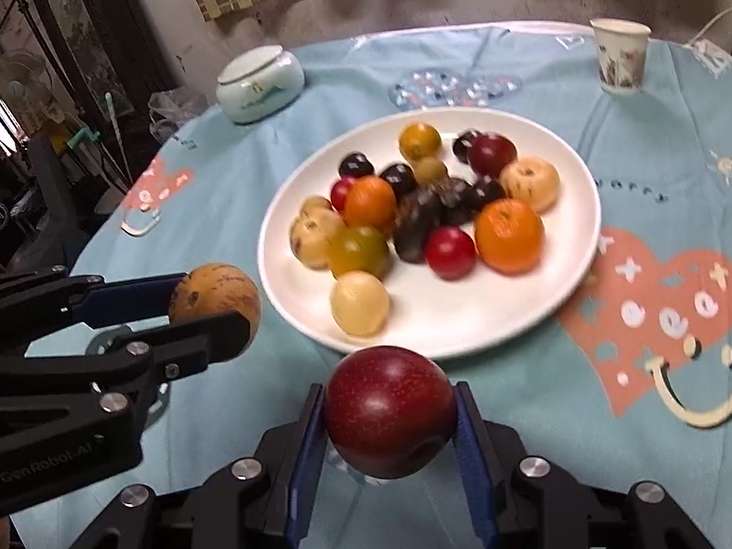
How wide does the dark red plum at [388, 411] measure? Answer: Roughly 38 millimeters.
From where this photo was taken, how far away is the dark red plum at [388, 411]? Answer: The camera is 97 millimeters from the dark red plum at [388, 411].
